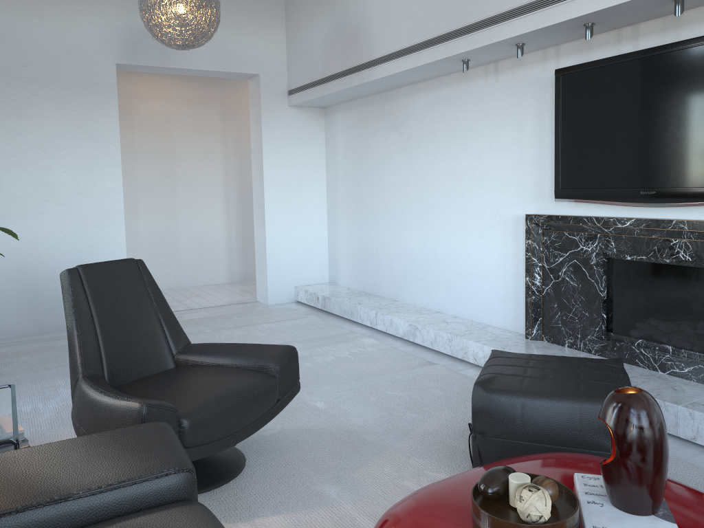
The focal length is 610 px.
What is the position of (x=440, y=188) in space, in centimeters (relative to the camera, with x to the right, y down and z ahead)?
(65, -38, 450)

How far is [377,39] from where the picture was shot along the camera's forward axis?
14.4ft

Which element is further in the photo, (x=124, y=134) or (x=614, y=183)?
(x=124, y=134)

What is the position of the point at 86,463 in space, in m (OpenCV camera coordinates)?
(-0.68, 0.57, 1.56)

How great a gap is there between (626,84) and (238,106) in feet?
16.7

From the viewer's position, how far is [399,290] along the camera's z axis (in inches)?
199

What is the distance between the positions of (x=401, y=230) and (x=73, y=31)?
121 inches

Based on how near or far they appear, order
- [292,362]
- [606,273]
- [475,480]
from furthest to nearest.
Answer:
1. [606,273]
2. [292,362]
3. [475,480]

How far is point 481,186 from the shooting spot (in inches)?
162

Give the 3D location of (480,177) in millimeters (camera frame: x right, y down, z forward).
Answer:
(867, -423, 4119)

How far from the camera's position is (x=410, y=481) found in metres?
2.28

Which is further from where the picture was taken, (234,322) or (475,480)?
(234,322)

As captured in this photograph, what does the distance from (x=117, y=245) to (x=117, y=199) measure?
1.29ft

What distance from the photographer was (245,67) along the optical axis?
18.3 feet

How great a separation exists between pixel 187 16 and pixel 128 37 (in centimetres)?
162

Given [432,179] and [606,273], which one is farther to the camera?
[432,179]

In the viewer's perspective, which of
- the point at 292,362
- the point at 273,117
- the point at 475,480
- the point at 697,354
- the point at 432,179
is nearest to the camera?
the point at 475,480

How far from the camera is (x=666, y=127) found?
2828 millimetres

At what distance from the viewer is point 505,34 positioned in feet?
10.8

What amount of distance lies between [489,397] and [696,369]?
1296 mm

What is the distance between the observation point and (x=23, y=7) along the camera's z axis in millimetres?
4676

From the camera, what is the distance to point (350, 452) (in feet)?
8.32

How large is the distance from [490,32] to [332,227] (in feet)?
9.76
